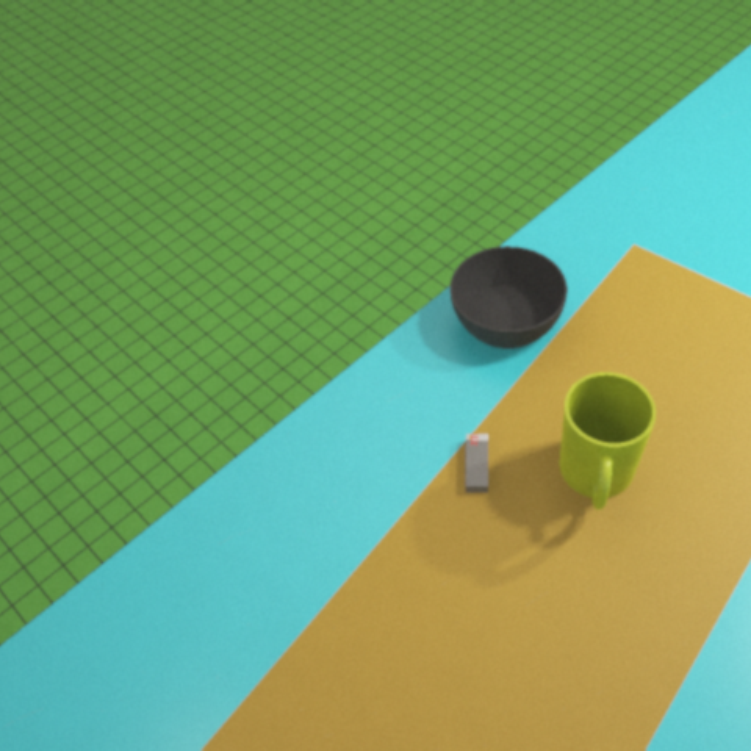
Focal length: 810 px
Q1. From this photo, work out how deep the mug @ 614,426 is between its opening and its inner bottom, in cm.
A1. 9

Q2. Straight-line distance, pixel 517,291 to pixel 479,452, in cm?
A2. 22

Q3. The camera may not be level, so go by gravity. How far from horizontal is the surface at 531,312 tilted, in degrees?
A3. 0

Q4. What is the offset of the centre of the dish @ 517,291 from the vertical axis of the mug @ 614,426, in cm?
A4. 20

